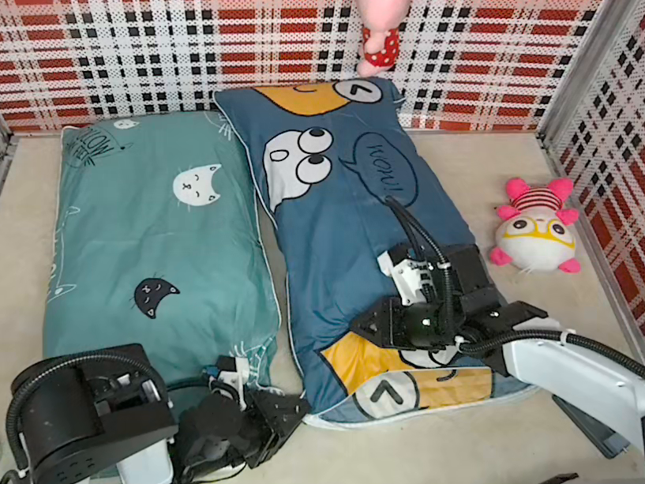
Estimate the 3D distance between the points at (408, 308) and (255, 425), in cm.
25.9
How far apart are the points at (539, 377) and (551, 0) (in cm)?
74.0
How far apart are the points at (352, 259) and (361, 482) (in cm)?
31.2
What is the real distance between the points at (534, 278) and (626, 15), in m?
0.49
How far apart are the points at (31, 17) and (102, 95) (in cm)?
21.6
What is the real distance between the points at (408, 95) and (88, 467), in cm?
98.8
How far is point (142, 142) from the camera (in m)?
1.12
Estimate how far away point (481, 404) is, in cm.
87.1
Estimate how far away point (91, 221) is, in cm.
100.5
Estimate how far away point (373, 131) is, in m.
1.06
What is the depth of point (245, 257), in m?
0.95
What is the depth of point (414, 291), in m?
0.81
